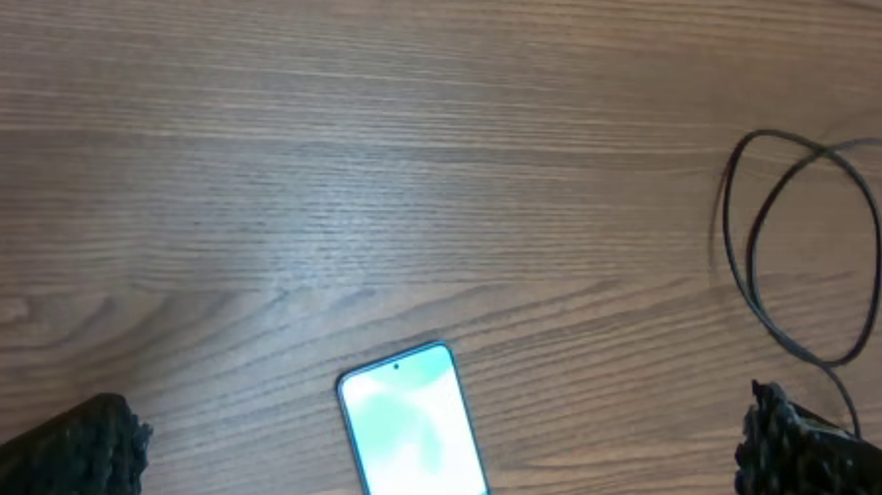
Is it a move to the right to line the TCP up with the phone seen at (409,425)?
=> nope
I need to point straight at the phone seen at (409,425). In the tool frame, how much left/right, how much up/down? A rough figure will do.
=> 0.02 m to the left, 0.22 m down
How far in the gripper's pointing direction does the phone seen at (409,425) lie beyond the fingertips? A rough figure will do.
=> 0.22 m
